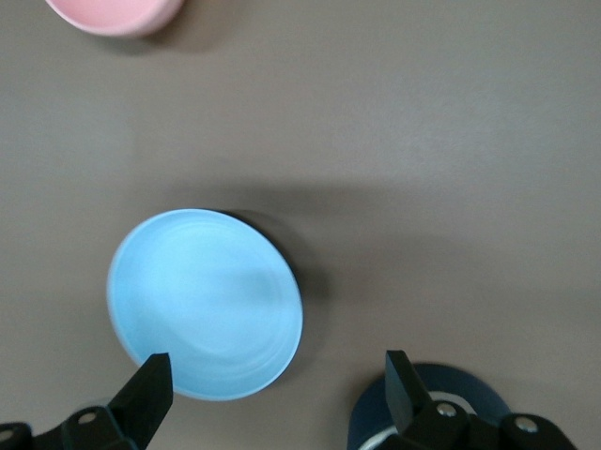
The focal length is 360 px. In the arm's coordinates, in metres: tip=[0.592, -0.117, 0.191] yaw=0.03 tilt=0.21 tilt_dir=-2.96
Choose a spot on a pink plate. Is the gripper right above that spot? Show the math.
Pink plate: pixel (105, 18)
Spot straight below the gripper: (329, 260)
Error right in the image ≈ -0.204 m
Error up in the image ≈ 0.226 m
Image right, in the arm's axes = (cos(yaw), sin(yaw)) = (cos(0.03), sin(0.03)) = (1.000, 0.030)
Image up, in the arm's axes = (-sin(yaw), cos(yaw)) = (-0.030, 1.000)
Move = error right × image right + error up × image up = -0.204 × (1.000, 0.030) + 0.226 × (-0.030, 1.000) = (-0.211, 0.220) m
Target = tip + move = (0.592, -0.117) + (-0.211, 0.220) = (0.381, 0.103) m
Length of the move = √((-0.211)² + 0.220²) = 0.305 m
Lined up (within 0.02 m)? 0.305 ≥ 0.02, so no
